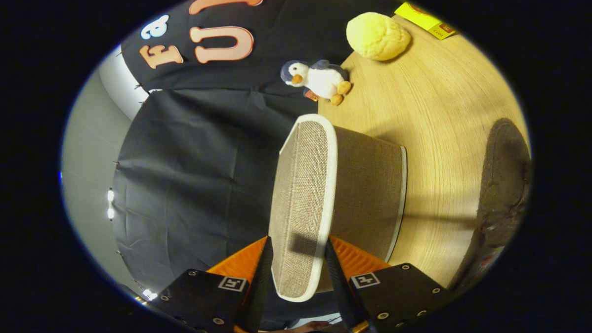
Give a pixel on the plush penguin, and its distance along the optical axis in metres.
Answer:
column 317, row 79, 0.419 m
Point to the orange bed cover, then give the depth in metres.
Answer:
I can't answer that: there isn't an orange bed cover in the photo.
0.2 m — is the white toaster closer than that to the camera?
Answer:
I don't see a white toaster.
